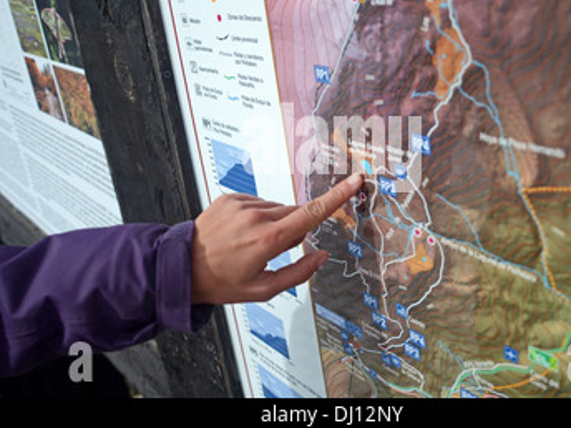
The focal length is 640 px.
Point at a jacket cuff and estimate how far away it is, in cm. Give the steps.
Location: (178, 281)
Opposite edges: (173, 226), (181, 330)
Size in the image = sqrt((181 - 173)^2 + (330 - 226)^2) = 104 px
Physical size ≈ 10.5 cm
Distance = focal length * physical size / size in the image = 640 * 10.5 / 104 = 64.6 cm
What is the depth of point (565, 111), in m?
0.498
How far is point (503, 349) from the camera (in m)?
0.615
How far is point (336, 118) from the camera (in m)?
0.675
